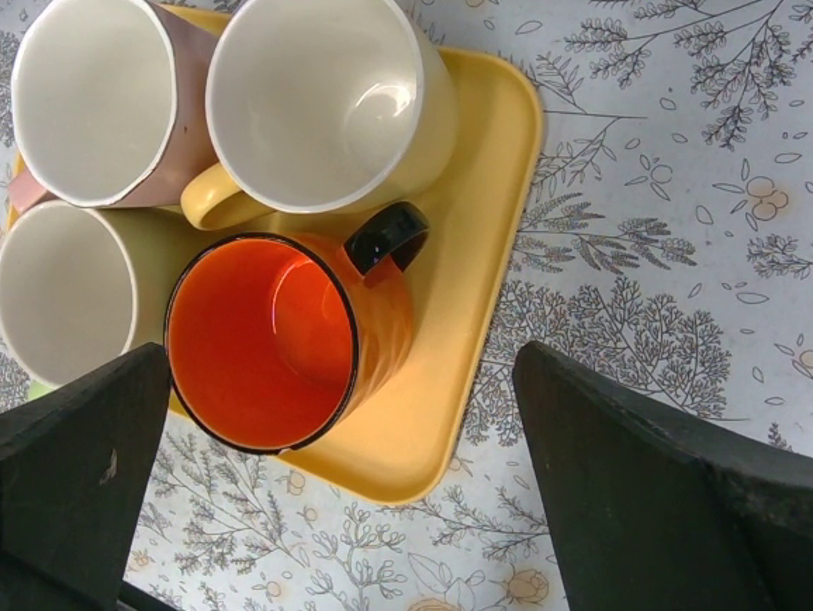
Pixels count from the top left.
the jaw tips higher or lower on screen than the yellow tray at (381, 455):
higher
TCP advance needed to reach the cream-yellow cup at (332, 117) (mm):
164
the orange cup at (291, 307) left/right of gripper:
left
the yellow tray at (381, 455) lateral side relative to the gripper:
right
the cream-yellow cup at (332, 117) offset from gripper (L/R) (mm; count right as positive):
-5
